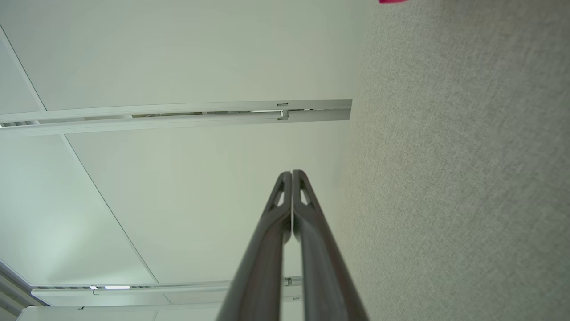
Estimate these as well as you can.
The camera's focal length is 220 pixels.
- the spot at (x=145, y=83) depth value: 67.4 cm
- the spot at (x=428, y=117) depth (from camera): 18.4 cm
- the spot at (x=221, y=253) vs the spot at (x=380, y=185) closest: The spot at (x=380, y=185)
